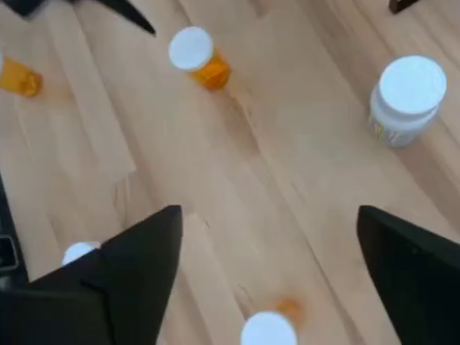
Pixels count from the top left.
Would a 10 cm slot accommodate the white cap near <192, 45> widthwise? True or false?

true

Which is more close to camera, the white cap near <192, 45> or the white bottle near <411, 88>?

white bottle

